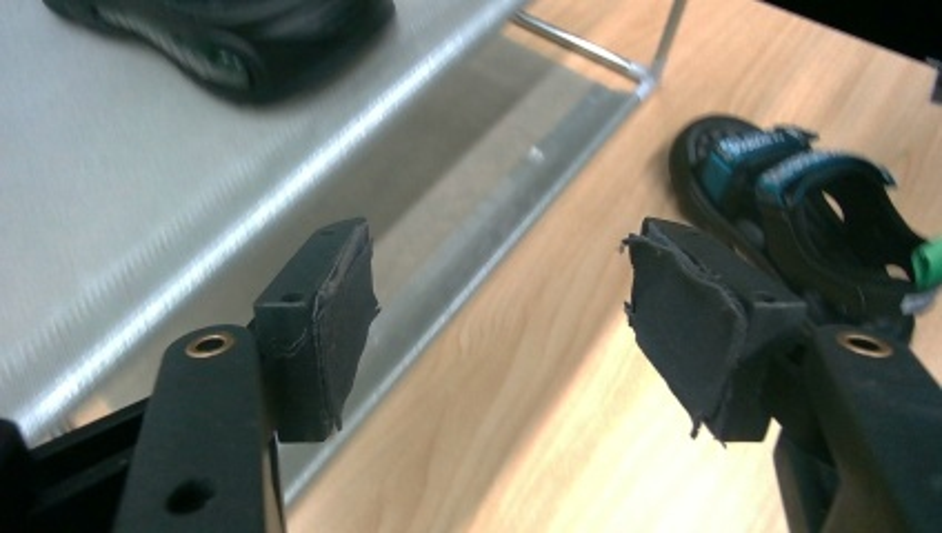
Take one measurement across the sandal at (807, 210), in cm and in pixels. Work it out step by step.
Actual size ≈ 16.9 cm
Edge pixels: (699, 121), (923, 307)
Apparent size = √((923 - 699)² + (307 - 121)²) = 291 px
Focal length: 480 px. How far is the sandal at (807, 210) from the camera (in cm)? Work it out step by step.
Depth = focal length × actual size / apparent size = 480 × 16.9 / 291 = 27.9 cm
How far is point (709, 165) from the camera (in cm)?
30.9
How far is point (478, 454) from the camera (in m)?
0.280
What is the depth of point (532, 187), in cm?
36.2
